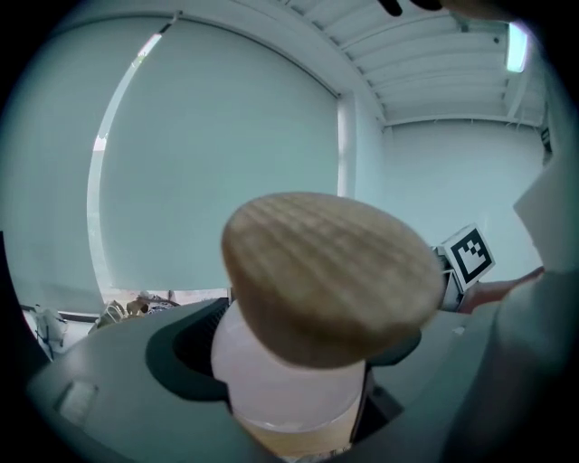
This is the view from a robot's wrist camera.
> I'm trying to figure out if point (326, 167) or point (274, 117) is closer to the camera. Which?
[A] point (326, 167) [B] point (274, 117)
[B] point (274, 117)
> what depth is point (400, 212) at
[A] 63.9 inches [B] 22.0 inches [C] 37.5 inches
[A] 63.9 inches
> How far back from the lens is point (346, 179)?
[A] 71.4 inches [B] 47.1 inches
[B] 47.1 inches
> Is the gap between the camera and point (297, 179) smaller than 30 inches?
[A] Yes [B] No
[B] No
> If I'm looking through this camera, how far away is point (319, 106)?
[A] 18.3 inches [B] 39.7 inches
[B] 39.7 inches
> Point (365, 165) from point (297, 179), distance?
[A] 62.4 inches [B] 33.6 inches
[B] 33.6 inches
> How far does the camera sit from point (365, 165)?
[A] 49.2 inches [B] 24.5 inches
[A] 49.2 inches
